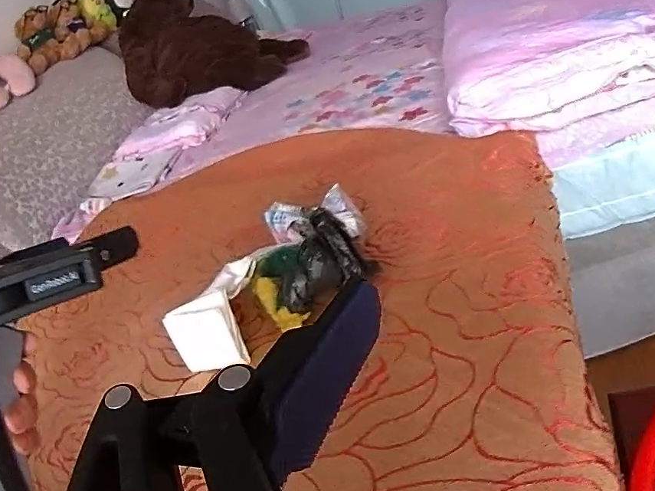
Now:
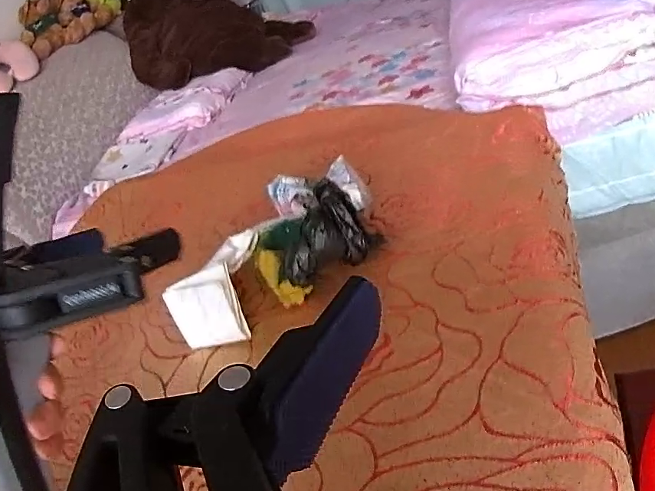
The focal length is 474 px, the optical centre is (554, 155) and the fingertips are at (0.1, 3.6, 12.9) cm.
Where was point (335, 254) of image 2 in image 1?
[332, 282]
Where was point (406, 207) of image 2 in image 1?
[400, 233]
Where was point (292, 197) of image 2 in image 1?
[288, 224]
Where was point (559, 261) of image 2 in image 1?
[550, 289]
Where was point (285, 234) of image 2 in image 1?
[282, 261]
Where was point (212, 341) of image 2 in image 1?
[213, 365]
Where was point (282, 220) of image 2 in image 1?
[279, 248]
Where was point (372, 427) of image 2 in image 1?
[370, 450]
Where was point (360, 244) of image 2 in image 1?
[356, 272]
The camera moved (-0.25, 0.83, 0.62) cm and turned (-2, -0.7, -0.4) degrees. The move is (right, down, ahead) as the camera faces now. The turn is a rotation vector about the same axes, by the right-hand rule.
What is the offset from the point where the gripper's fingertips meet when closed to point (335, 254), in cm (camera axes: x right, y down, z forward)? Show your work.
Match in image 1: (332, 282)
Lens distortion: too large to triangulate
Depth by eye ≈ 26.3 cm
Right of the camera ≈ -13.3 cm
Down from the camera ≈ 6.0 cm
Offset = (right, down, depth) − fingertips = (-13.3, 6.0, 26.3) − (0.1, 3.6, 12.9) = (-13.4, 2.4, 13.4) cm
Would the fingertips close on that exact spot? no
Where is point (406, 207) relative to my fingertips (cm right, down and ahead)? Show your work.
Match in image 1: (400, 233)
Lens distortion: small
Without the rotation = (400, 233) rotated by (2, 0.7, 0.4) degrees = (407, 215)
Parallax in y = 215 − 207 = 8 px, too small to triangulate
Depth by eye ≈ 34.7 cm
Right of the camera ≈ -11.2 cm
Down from the camera ≈ 3.9 cm
Offset = (right, down, depth) − fingertips = (-11.2, 3.9, 34.7) − (0.1, 3.6, 12.9) = (-11.3, 0.3, 21.8) cm
Would the fingertips close on that exact spot? no
